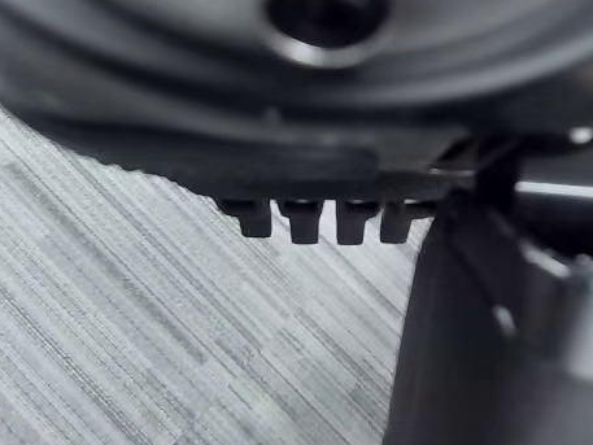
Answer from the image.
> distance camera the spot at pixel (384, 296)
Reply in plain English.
The camera is 74.3 centimetres from the spot at pixel (384, 296).
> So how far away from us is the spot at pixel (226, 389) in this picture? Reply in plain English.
I'd say 60.4 centimetres.
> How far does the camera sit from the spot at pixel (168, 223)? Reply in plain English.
It's 68.3 centimetres away.
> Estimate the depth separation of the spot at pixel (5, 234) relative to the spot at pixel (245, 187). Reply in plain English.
That's about 52.9 centimetres.
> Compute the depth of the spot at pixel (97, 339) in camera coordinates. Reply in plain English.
Approximately 58.7 centimetres.
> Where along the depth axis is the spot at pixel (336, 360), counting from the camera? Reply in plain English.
That's 66.8 centimetres.
